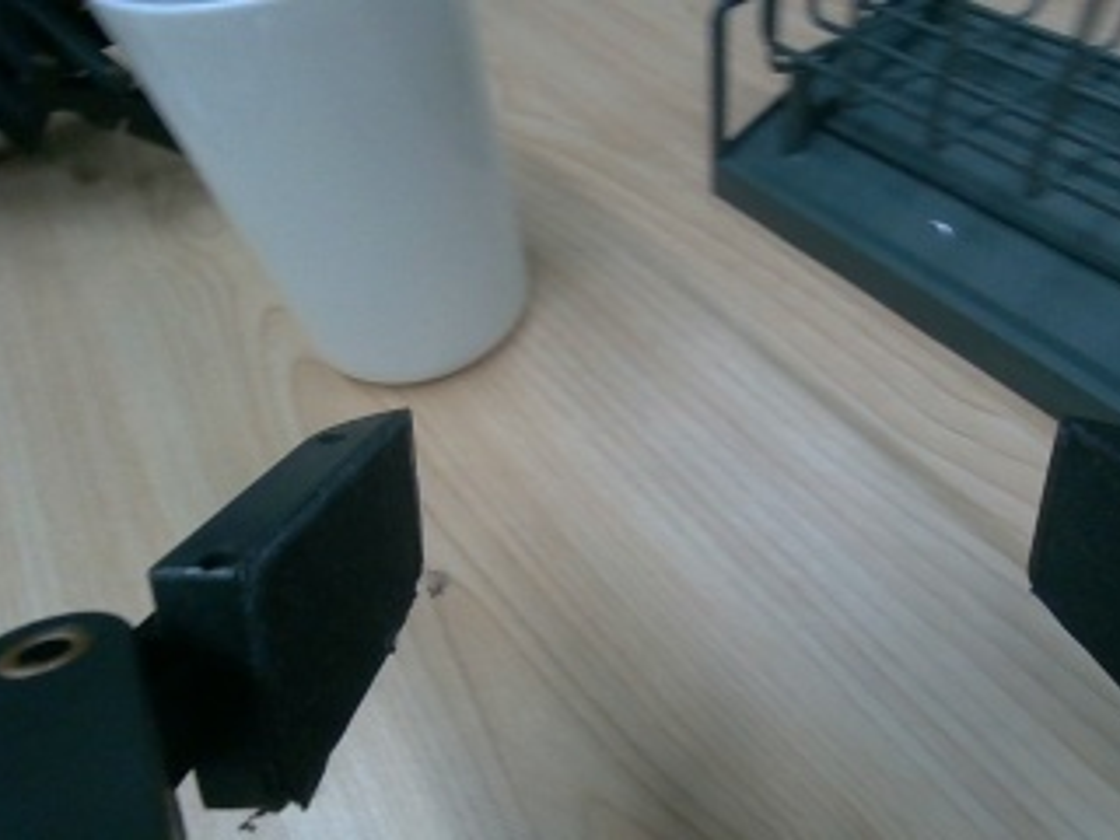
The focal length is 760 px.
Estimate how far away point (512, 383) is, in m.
0.207
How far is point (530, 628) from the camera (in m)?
0.161
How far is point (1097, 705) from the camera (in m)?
0.143
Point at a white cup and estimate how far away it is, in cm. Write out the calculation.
Position in the image: (341, 173)
Endpoints: (228, 216), (478, 54)
Size in the image = √((478 - 228)² + (216 - 54)²) = 298 px
Actual size ≈ 6.6 cm
Distance from the camera = focal length × actual size / size in the image = 760 × 6.6 / 298 = 16.8 cm
